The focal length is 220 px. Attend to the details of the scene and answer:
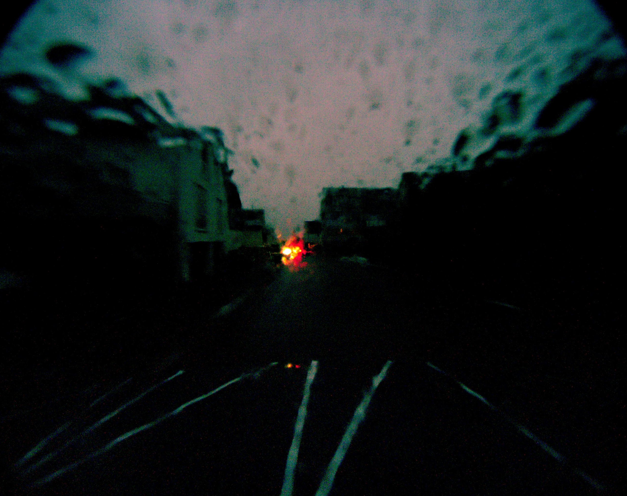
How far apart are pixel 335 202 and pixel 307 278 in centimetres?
3416

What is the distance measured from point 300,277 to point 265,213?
138 feet

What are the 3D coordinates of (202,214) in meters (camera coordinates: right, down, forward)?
(-5.91, -1.75, 11.84)

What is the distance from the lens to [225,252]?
16859mm

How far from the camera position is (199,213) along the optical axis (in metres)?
11.5

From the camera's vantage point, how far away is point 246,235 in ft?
158

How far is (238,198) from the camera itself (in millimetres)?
25081

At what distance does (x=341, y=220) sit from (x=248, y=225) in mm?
19664

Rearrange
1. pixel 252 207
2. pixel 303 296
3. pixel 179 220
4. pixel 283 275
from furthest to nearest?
pixel 252 207 → pixel 283 275 → pixel 179 220 → pixel 303 296

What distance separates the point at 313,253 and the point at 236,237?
58.7 feet

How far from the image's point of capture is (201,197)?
38.5 ft

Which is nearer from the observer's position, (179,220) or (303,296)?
(303,296)

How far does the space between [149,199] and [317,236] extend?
6290cm

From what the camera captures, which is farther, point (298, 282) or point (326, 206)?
point (326, 206)

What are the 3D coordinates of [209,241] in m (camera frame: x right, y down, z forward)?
(-5.88, -0.37, 12.54)

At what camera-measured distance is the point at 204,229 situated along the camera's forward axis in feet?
40.3

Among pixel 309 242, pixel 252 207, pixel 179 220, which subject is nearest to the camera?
pixel 179 220

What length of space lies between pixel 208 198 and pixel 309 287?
791 centimetres

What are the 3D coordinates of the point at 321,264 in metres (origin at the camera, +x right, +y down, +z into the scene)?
(0.75, 1.61, 21.52)

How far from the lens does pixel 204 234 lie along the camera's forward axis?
467 inches

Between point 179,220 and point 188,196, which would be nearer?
point 179,220

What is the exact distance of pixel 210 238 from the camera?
12.9 m

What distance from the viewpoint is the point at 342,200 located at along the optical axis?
44215 mm
